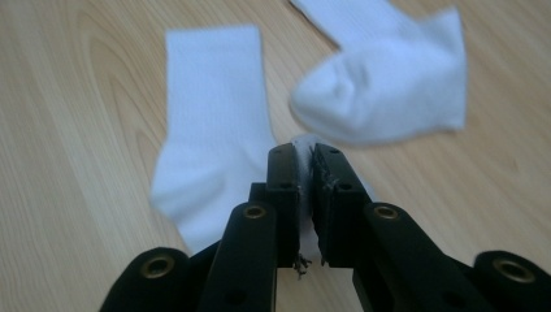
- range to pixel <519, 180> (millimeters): 207
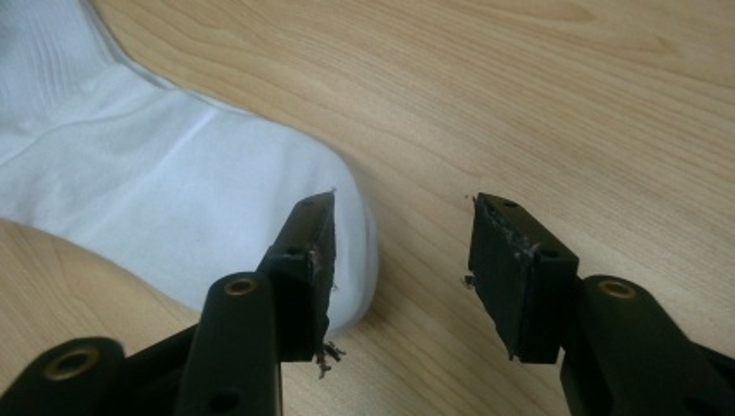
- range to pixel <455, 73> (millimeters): 175
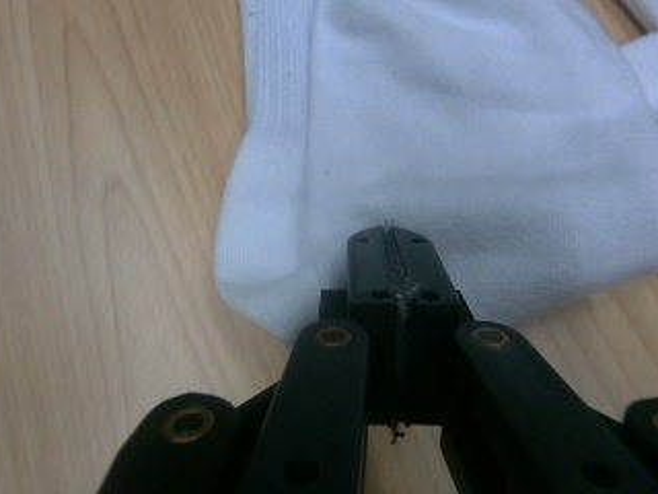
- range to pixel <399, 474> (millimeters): 91
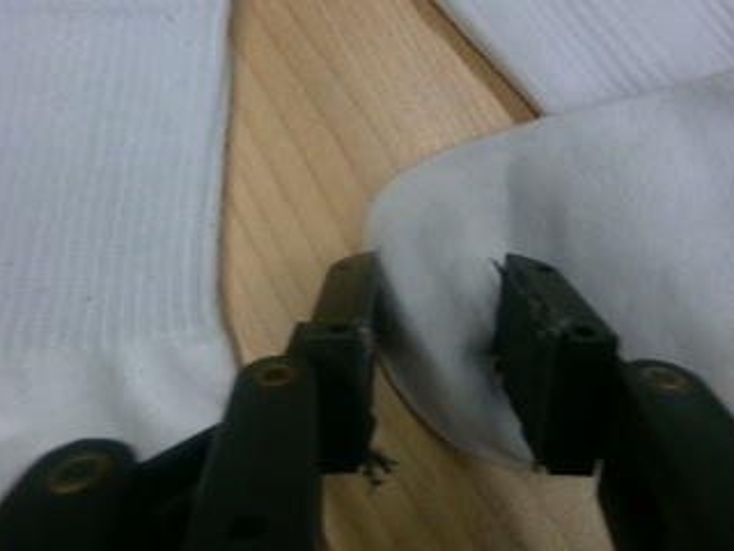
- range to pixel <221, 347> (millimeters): 110
